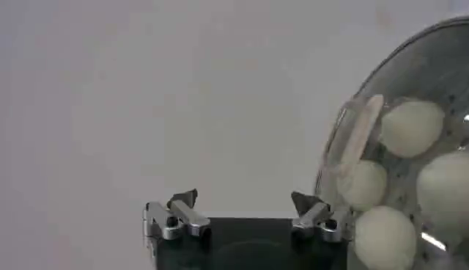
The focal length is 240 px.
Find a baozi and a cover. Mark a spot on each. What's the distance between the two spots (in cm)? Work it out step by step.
Baozi: pixel (412, 127), depth ~ 29.9 cm
Cover: pixel (439, 50), depth ~ 28.1 cm
Gap in the image plane ~ 9.0 cm
Depth gap = 29.9 - 28.1 = 1.8 cm
Straight-line distance = sqrt(gap in the image plane**2 + depth gap**2) = sqrt(9.0**2 + 1.8**2) = 9.2 cm
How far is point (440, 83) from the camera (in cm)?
31.1
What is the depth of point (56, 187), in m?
0.671
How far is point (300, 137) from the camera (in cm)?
62.4
